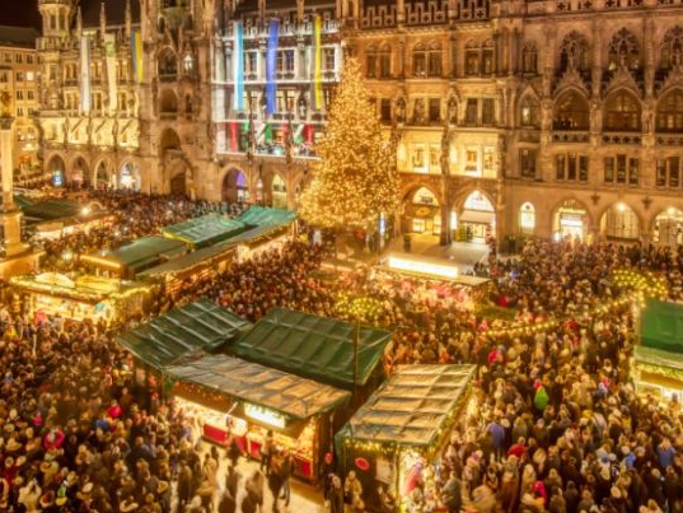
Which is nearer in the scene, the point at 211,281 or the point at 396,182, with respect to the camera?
the point at 211,281

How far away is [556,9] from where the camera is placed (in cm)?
4033

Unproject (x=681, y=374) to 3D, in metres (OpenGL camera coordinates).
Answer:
(9.00, -3.13, -18.77)

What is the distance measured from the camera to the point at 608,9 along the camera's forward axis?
1533 inches

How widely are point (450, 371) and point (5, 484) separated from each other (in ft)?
34.5

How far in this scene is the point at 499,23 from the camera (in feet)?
137

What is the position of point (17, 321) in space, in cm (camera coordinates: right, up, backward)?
(-1161, -231, -2533)

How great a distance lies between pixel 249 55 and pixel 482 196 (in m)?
22.5

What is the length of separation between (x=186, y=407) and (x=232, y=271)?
13.0 m

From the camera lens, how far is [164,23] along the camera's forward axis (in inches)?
2313

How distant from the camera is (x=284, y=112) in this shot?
5268 centimetres

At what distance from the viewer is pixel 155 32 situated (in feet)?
194

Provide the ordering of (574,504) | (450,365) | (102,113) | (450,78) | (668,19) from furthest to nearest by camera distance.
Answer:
(102,113) > (450,78) > (668,19) > (450,365) > (574,504)

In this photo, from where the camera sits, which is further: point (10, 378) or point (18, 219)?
point (18, 219)

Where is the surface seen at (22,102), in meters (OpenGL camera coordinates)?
(-35.77, 17.26, -78.36)

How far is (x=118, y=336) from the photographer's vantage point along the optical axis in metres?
20.8

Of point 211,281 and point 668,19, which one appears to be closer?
point 211,281

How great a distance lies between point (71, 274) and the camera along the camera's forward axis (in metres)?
29.7

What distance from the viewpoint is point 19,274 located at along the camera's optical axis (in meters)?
31.9

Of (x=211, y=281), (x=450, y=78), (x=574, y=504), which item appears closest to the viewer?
(x=574, y=504)

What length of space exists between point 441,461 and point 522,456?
1770mm

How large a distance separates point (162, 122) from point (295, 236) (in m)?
23.9

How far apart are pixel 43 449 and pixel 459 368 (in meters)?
10.2
